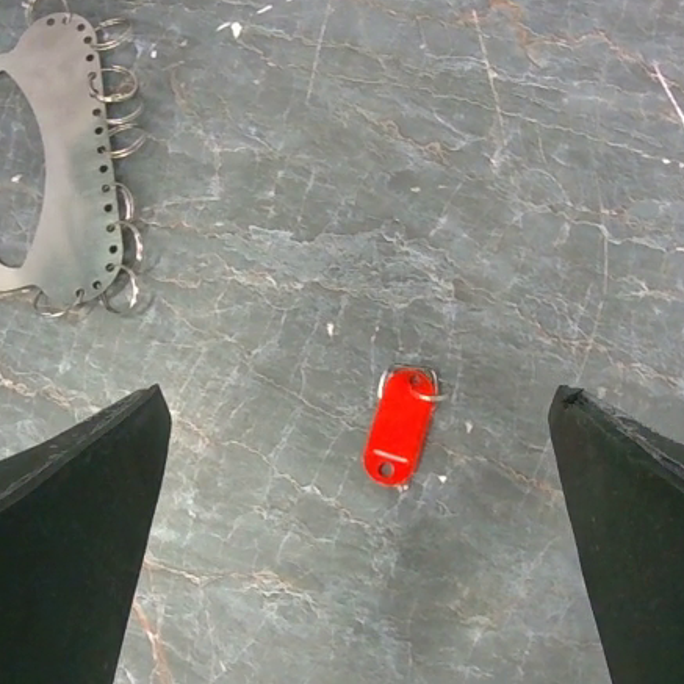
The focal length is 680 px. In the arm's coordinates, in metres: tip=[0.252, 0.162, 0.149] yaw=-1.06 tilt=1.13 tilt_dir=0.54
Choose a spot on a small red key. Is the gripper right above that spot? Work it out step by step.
Small red key: at (409, 385)
Going straight down, the gripper lands at: (377, 445)
Offset right in the picture ≈ 0.013 m
Offset up in the picture ≈ 0.025 m
Picture right, in the arm's axes = (cos(yaw), sin(yaw)) = (cos(-1.06), sin(-1.06)) = (0.489, -0.872)
Picture up, in the arm's axes = (-sin(yaw), cos(yaw)) = (0.872, 0.489)
Move = offset right * picture right + offset up * picture up = 0.013 * (0.489, -0.872) + 0.025 * (0.872, 0.489) = (0.028, 0.001) m
Goal = tip + move = (0.252, 0.162) + (0.028, 0.001) = (0.280, 0.163) m
Length of the move = sqrt(0.028^2 + 0.001^2) = 0.028 m
Lined up (within 0.02 m)? 0.028 >= 0.02, so no
